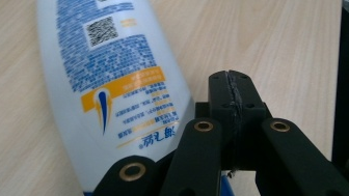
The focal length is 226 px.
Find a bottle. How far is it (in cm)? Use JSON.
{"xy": [109, 68], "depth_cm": 10.6}
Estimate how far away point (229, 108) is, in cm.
7.9
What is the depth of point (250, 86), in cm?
9.3
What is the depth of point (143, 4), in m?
0.13
